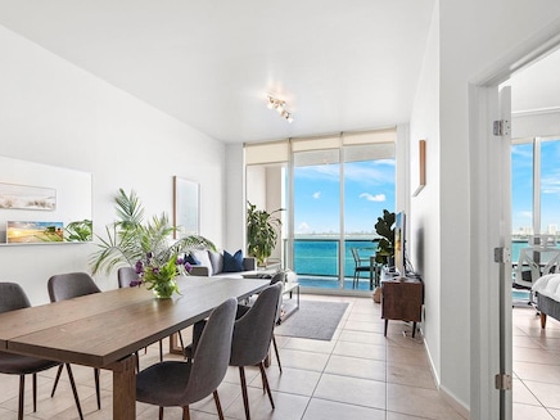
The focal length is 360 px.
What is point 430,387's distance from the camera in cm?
281

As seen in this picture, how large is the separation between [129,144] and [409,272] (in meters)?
3.89

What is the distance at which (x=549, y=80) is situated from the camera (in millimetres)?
4760

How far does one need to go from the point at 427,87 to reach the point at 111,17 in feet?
9.55

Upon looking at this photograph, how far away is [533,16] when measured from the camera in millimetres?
1931

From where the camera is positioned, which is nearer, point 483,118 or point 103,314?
point 103,314

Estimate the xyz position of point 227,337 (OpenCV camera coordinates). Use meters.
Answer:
(-0.26, 0.62, 1.67)

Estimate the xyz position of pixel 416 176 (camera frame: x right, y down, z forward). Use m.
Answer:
(1.54, -0.37, 4.45)

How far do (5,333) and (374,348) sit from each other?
3.23 metres

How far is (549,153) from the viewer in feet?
19.8

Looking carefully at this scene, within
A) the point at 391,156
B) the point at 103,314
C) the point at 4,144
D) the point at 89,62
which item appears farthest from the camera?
the point at 391,156

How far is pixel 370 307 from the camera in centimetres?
566

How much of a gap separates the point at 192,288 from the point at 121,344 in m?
1.44

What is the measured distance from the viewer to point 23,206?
2937 millimetres

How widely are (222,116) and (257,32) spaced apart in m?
2.44

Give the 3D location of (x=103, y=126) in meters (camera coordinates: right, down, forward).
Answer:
(-2.10, -0.98, 4.03)

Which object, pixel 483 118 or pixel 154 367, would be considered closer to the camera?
pixel 154 367

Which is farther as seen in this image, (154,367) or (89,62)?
(89,62)

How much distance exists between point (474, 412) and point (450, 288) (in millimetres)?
761

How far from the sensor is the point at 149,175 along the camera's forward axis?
486 cm

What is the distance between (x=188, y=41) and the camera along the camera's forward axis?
3.36 metres

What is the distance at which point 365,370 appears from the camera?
3.09 m

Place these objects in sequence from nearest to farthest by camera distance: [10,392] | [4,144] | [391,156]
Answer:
[10,392]
[4,144]
[391,156]
